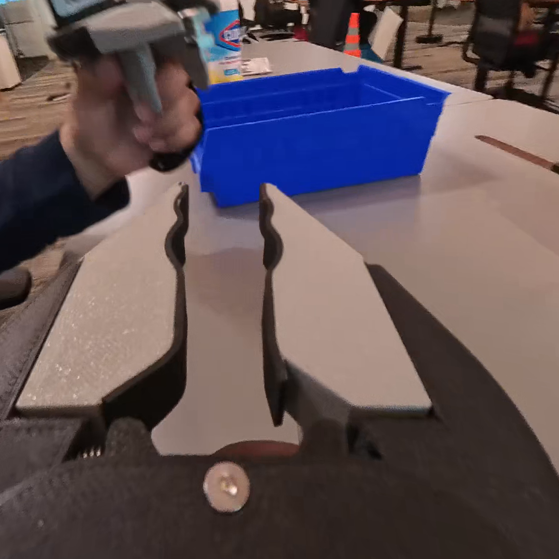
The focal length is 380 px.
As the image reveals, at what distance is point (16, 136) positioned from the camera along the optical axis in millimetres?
3112

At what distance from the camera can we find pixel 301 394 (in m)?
0.075

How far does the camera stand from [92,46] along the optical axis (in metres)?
0.184

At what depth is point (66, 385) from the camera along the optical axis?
65mm

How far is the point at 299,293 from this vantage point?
0.088m

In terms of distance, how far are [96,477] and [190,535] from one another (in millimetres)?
14

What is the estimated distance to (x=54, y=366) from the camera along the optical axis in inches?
2.64

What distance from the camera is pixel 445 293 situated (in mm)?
336

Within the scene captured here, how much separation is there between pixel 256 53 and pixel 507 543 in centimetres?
157.7

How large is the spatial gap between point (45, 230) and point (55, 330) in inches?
11.76

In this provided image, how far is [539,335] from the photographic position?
305 mm

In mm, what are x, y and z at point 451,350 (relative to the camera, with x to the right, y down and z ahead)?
(31, 12, 81)

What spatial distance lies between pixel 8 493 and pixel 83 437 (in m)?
0.012

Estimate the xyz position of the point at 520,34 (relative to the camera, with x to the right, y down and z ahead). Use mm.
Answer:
(1461, -1528, 2394)

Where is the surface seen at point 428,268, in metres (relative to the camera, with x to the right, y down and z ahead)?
(0.126, -0.015, 0.362)

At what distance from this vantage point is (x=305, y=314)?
0.275ft
